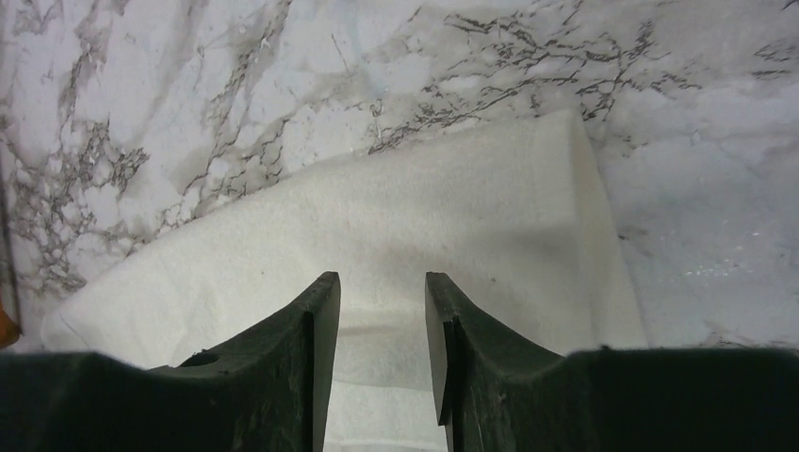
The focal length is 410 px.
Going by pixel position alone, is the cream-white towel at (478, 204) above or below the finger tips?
Above
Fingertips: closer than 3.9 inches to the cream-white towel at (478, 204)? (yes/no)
Yes
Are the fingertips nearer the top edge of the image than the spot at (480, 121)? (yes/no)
No
